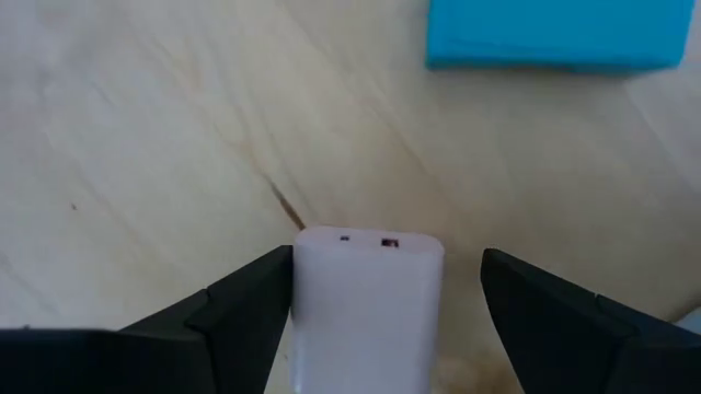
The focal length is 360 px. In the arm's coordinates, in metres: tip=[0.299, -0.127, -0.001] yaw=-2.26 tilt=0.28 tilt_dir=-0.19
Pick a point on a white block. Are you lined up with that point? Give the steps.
White block: pixel (367, 301)
Spot straight below the gripper: (386, 262)
Offset right in the image: about -0.005 m
Offset up in the image: about -0.007 m
Image right, in the arm's axes = (cos(yaw), sin(yaw)) = (cos(-2.26), sin(-2.26)) = (-0.636, -0.772)
Image up, in the arm's axes = (-sin(yaw), cos(yaw)) = (0.772, -0.636)
Move = offset right * image right + offset up * image up = -0.005 * (-0.636, -0.772) + (-0.007) * (0.772, -0.636) = (-0.002, 0.008) m
New position = tip + move = (0.299, -0.127) + (-0.002, 0.008) = (0.297, -0.119) m
Distance to move = sqrt((-0.002)^2 + 0.008^2) = 0.008 m
Lined up (within 0.02 m)? 0.008 < 0.02, so yes
